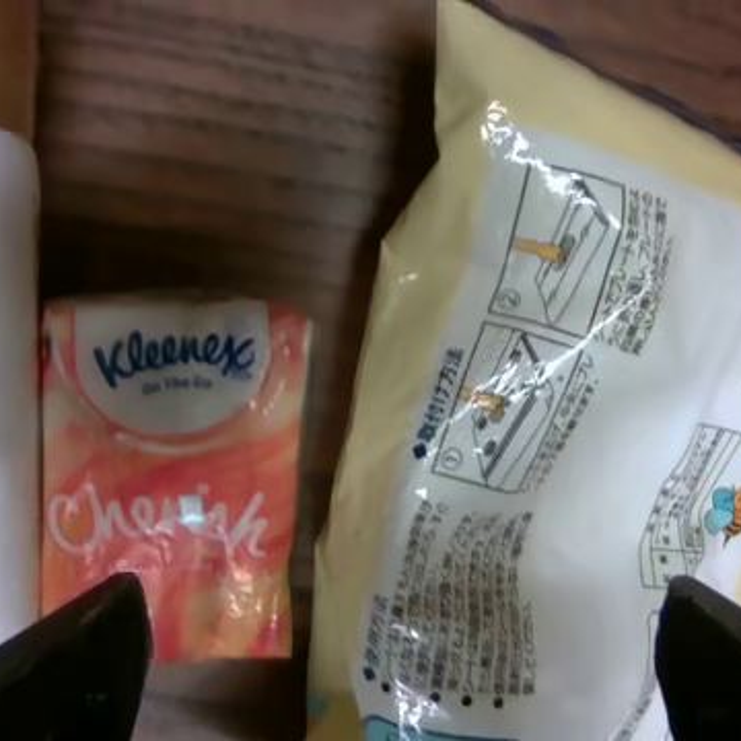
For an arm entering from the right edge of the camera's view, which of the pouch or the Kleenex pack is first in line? the pouch
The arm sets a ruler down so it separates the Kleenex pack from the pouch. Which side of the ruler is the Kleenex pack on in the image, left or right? left
